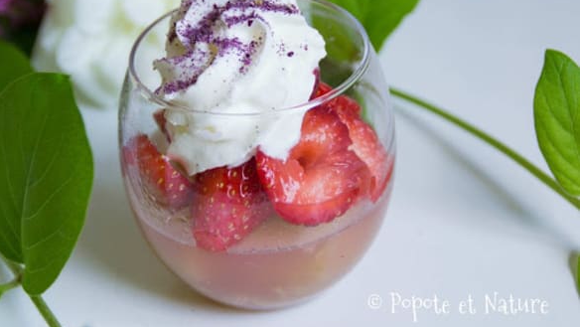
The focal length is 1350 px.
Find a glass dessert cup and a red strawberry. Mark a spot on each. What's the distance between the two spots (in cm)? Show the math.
Glass dessert cup: at (265, 225), depth ≈ 35.0 cm
Red strawberry: at (315, 172), depth ≈ 35.0 cm
Offset across the image ≈ 1.9 cm
Depth offset = 35.0 - 35.0 = 0.0 cm
Straight-line distance = √(offset across the image² + depth offset²) = √(1.9² + 0.0²) = 1.9 cm
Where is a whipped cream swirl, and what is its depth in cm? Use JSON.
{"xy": [237, 74], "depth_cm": 34.6}
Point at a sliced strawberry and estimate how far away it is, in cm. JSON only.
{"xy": [361, 138], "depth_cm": 36.3}
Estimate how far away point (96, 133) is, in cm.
46.0
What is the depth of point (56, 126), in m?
0.351
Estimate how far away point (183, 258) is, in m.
0.364
